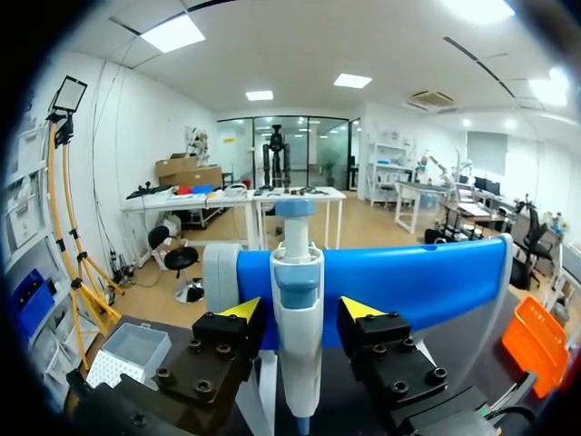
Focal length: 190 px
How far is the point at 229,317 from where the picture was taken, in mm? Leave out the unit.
80
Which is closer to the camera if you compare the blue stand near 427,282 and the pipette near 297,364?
pipette
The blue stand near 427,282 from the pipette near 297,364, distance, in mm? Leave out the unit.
103
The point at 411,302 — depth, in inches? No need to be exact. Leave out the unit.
5
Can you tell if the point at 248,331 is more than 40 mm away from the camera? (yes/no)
Yes.
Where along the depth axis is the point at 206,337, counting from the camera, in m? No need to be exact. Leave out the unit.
0.07
